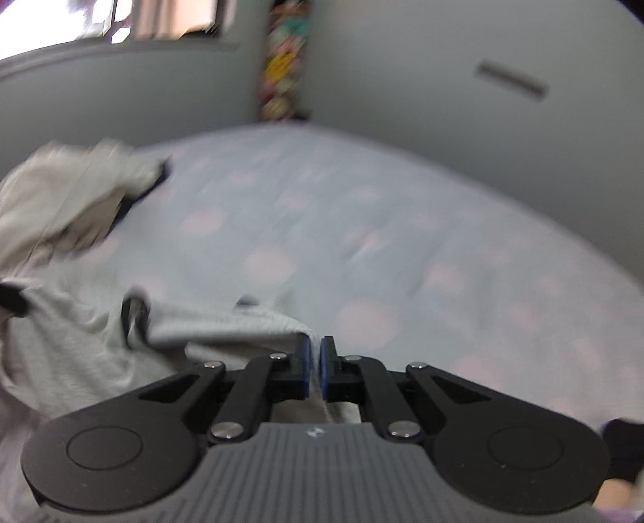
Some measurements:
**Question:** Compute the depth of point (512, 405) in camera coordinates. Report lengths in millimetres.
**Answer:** 56 mm

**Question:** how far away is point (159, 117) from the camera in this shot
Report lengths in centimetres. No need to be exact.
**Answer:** 136 cm

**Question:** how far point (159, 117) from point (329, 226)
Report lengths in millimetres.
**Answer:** 1491 mm

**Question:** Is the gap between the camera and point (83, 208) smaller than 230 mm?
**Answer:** No

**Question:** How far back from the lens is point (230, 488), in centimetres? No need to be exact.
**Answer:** 4 cm

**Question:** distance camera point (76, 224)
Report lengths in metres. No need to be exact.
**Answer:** 0.35 m

